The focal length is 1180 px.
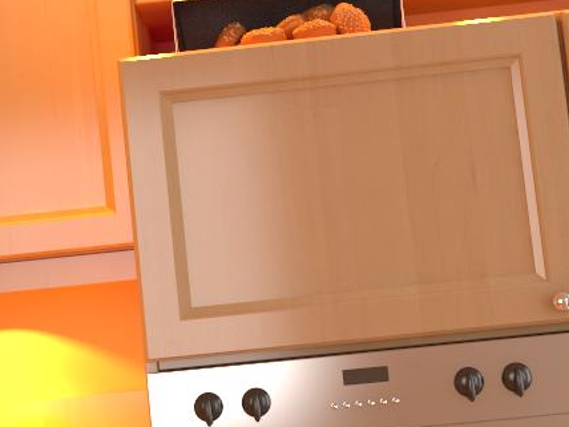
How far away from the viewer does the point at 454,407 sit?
1.56 meters

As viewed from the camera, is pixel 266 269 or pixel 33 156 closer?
pixel 266 269

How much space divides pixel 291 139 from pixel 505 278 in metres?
0.34

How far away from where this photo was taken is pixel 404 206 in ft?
5.19

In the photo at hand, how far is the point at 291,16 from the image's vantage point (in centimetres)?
176

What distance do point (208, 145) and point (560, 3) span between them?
2.99 ft

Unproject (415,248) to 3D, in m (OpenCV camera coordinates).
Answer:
(0.17, 0.05, 1.58)

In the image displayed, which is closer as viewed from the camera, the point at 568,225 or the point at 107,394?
the point at 568,225

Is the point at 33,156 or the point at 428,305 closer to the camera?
the point at 428,305

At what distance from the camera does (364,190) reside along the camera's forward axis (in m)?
1.58

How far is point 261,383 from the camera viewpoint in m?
1.56

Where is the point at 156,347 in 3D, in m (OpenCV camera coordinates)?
(-0.17, 0.18, 1.56)

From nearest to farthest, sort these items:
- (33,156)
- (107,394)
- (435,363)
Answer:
(435,363) < (33,156) < (107,394)

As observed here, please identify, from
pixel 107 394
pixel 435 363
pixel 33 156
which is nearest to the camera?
pixel 435 363

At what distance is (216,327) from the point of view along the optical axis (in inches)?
61.5

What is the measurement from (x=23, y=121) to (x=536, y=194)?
0.81m

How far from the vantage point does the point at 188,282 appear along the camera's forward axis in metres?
1.58

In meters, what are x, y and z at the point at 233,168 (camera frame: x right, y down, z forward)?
(-0.07, -0.06, 1.59)

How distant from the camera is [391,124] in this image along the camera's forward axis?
5.22 feet

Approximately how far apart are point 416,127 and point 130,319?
80 centimetres

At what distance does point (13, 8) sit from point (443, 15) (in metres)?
0.80

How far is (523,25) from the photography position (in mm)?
1588

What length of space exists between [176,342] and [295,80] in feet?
1.27
